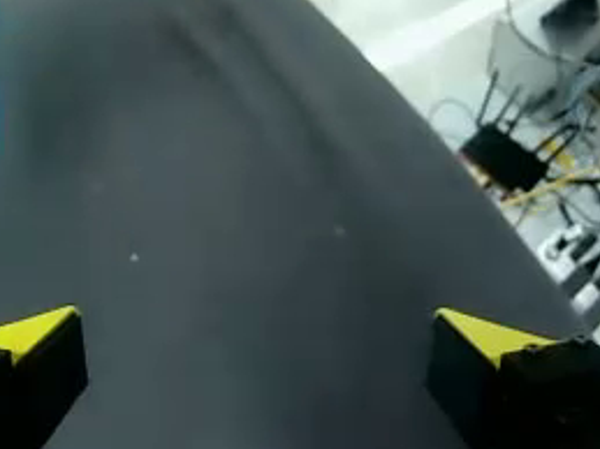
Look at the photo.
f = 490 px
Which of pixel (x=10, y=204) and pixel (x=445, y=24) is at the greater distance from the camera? pixel (x=445, y=24)
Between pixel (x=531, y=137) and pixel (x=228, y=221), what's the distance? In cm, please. roughly 95.1 cm
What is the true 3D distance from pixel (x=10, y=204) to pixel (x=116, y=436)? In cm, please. roughly 25.9 cm
